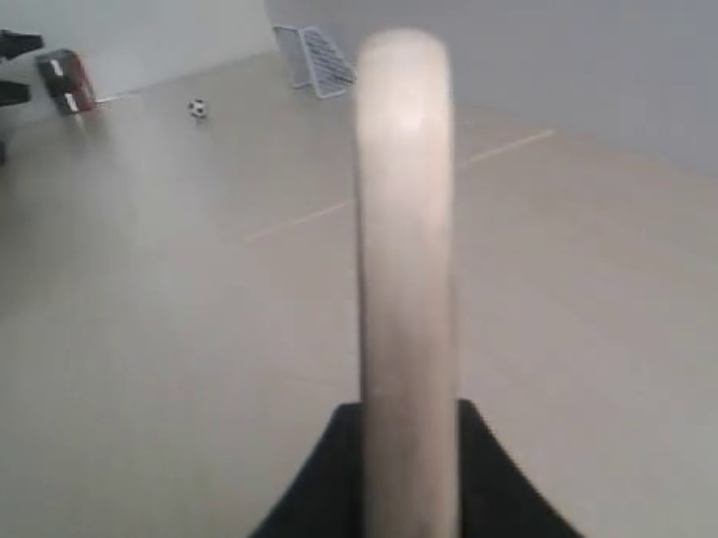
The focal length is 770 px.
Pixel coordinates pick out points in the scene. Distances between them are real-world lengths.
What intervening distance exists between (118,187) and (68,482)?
28.52 inches

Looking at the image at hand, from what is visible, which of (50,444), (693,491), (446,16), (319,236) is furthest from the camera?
(446,16)

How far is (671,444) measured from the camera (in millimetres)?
387

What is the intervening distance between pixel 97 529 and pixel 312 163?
2.082 feet

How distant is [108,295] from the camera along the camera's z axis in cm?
75.7

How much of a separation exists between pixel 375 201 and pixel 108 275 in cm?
77.8

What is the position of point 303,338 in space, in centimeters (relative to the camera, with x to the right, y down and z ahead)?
(-4.1, 5.1, 58.1)

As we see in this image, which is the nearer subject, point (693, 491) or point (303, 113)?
point (693, 491)

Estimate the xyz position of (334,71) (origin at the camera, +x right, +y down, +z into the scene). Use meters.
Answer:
(-0.043, -0.355, 1.382)

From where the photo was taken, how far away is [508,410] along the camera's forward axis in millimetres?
444

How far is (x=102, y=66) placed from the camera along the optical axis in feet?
6.53

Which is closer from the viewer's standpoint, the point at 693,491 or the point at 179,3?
the point at 693,491

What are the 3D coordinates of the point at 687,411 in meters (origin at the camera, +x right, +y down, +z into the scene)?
(0.173, 0.075, 0.406)

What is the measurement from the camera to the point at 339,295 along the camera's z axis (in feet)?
2.07

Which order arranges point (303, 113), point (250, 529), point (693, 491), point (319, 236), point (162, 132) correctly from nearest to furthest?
point (693, 491), point (250, 529), point (319, 236), point (303, 113), point (162, 132)

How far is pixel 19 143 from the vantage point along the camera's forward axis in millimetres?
1706

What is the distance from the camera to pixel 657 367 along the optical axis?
0.45 metres

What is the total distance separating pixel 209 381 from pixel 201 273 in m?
0.21

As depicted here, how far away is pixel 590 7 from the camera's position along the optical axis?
73.6 centimetres

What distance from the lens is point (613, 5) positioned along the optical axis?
0.70 metres

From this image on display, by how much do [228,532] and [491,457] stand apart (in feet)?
1.12

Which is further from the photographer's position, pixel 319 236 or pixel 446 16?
pixel 446 16

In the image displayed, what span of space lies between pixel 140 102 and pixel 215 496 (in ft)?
5.02
